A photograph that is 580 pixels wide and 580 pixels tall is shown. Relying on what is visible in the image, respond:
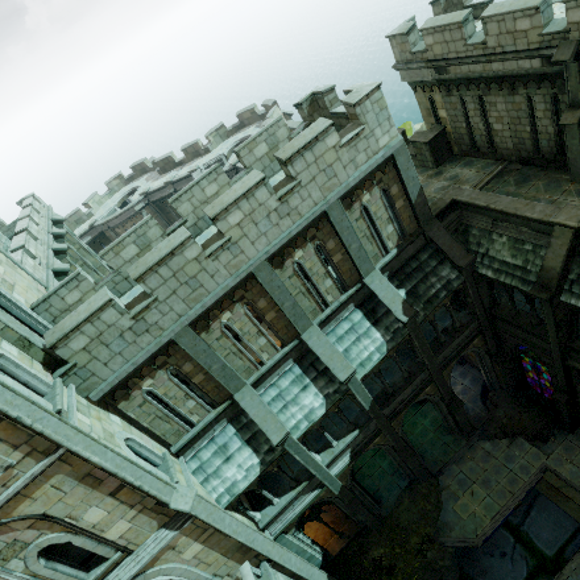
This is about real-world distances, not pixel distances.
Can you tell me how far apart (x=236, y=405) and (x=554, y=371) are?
13132mm

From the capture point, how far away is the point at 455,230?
1690cm

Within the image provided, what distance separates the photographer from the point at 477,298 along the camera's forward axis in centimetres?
1734

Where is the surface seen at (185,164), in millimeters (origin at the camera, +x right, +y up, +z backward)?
(-10606, 12915, -44870)

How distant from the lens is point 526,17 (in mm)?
12772

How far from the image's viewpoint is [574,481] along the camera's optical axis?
55.8 ft

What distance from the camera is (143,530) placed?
12.5 m

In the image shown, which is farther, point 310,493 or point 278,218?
point 310,493

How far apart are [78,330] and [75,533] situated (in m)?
5.41

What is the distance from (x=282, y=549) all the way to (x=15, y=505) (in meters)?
9.28

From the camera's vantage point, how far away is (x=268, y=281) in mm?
14079

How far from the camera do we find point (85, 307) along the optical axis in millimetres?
12227

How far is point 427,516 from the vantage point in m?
19.0

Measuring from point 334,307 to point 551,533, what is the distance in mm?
13209

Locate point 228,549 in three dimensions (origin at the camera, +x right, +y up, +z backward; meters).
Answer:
(-2.00, -8.67, -14.09)

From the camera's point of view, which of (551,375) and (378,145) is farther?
(551,375)

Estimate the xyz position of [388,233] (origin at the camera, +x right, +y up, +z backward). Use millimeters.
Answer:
(3806, 2136, -15969)

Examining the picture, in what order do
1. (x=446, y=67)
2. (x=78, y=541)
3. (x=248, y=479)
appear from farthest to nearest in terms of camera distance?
(x=446, y=67) → (x=248, y=479) → (x=78, y=541)

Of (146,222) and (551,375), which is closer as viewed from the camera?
(146,222)

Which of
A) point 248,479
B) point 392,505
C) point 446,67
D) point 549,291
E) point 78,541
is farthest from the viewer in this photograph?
point 392,505

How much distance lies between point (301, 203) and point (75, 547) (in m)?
13.7

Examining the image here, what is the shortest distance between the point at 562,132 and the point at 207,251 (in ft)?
43.1

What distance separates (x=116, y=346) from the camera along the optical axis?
12643 mm
